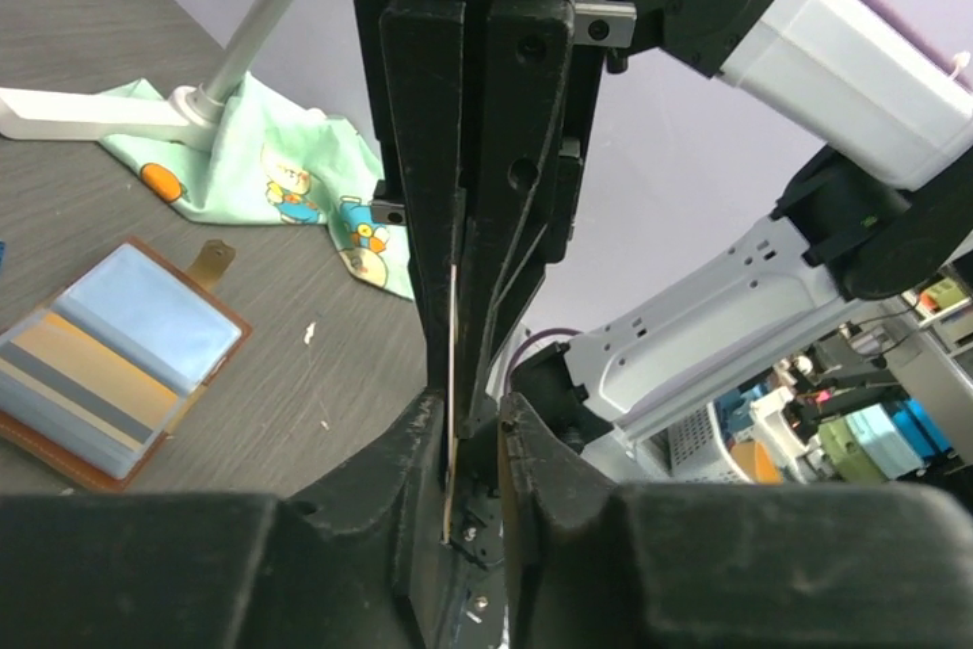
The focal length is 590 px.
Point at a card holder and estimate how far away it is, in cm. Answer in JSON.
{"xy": [58, 385], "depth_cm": 30.8}
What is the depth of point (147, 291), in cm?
37.8
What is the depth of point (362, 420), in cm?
48.9
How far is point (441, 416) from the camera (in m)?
0.122
